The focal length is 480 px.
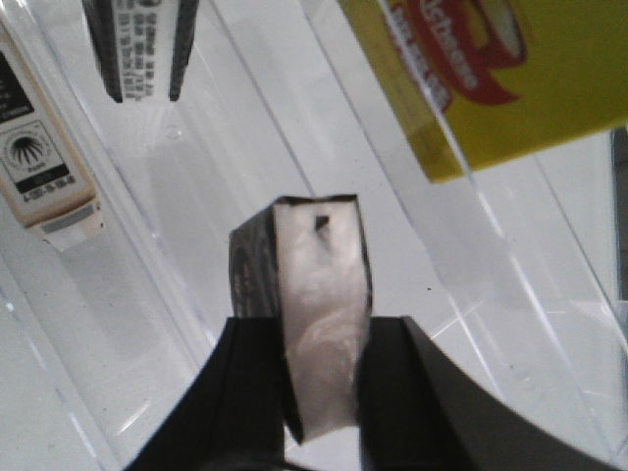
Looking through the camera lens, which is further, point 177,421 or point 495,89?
point 495,89

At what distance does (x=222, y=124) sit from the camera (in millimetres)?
262

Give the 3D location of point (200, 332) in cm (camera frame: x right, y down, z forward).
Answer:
(-5.5, 5.4, 24.4)

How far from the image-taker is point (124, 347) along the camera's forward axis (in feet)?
0.754

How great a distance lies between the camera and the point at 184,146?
252 millimetres

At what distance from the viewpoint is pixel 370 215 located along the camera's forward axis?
11.43 inches

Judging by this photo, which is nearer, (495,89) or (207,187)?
(495,89)

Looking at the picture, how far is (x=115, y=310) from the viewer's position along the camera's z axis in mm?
230

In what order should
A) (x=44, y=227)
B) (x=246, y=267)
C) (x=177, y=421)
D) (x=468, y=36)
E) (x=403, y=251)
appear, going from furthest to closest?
(x=403, y=251), (x=44, y=227), (x=246, y=267), (x=468, y=36), (x=177, y=421)

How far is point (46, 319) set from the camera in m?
0.219

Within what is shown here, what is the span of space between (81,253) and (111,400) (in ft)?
0.228

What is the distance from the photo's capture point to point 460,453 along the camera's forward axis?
0.070 metres

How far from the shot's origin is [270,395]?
8.5 centimetres

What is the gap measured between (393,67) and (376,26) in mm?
11

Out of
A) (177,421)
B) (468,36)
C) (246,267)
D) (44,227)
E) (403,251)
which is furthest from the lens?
(403,251)

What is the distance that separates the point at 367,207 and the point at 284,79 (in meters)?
0.089

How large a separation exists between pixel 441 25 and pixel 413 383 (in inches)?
2.93

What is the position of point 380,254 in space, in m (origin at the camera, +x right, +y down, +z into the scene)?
(0.041, 0.018, 0.289)

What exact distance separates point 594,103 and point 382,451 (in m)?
0.068

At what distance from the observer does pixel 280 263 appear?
9.7 cm

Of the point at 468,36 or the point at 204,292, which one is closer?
the point at 468,36

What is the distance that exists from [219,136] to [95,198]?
0.374 ft

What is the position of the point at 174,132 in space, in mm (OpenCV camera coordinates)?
(-71, -47, 250)
